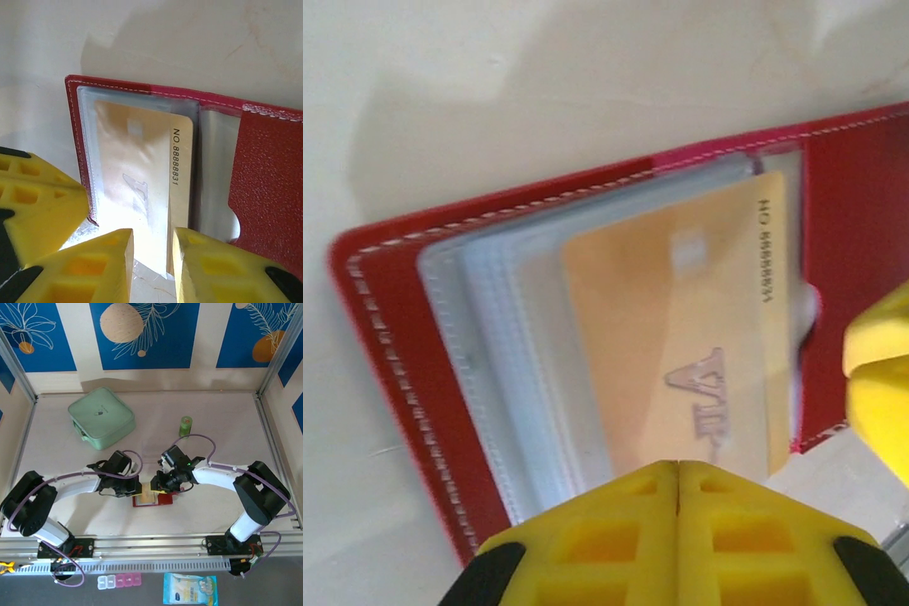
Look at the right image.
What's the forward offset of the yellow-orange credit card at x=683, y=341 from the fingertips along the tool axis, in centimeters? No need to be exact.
2 centimeters
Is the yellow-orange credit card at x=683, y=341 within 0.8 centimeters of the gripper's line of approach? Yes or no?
No
